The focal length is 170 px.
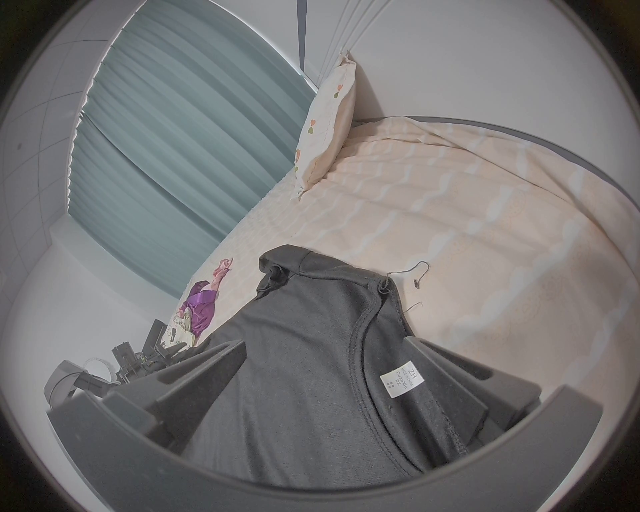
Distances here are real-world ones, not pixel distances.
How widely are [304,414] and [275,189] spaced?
1010mm

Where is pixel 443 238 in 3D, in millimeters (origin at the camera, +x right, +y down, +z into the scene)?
(123, -17, 149)

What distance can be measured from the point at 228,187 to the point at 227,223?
1.280 ft

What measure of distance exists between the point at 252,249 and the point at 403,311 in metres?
0.514

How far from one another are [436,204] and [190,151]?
1.774 m

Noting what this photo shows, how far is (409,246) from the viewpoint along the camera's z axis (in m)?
0.174

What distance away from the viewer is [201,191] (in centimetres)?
137.2

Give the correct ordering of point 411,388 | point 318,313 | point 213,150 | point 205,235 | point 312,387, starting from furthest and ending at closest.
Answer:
1. point 205,235
2. point 213,150
3. point 318,313
4. point 312,387
5. point 411,388

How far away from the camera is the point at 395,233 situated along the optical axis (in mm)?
198

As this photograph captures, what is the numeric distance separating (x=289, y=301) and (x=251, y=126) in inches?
57.88

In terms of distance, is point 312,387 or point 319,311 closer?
point 312,387

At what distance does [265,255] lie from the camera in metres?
0.329

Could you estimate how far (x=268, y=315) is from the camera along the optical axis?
26.6 cm

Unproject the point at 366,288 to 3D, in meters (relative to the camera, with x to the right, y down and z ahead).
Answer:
(0.050, 0.034, 0.178)

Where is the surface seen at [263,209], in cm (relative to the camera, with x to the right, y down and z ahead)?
(-28.4, -23.9, 84.0)

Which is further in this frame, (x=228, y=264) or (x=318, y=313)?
(x=228, y=264)

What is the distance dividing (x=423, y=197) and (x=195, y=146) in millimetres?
1716

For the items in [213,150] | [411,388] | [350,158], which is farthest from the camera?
[213,150]

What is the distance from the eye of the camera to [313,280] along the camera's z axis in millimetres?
243

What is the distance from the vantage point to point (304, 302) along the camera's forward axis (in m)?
0.232

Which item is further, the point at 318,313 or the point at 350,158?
the point at 350,158

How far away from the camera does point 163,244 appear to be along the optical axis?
1.650 metres

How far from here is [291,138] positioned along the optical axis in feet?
4.025
